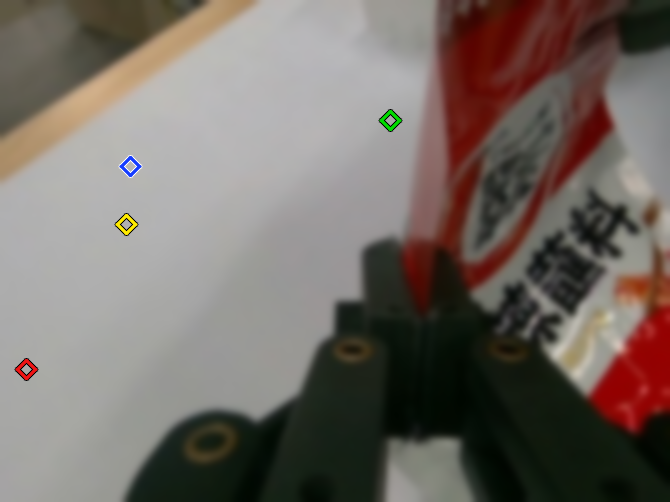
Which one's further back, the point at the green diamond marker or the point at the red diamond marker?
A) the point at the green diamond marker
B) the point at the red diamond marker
A
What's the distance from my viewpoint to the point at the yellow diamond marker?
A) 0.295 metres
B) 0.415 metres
A
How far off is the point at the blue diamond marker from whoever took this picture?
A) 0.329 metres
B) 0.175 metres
A
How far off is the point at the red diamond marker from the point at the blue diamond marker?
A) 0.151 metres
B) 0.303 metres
A
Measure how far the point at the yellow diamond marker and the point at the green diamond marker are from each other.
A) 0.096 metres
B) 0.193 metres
B
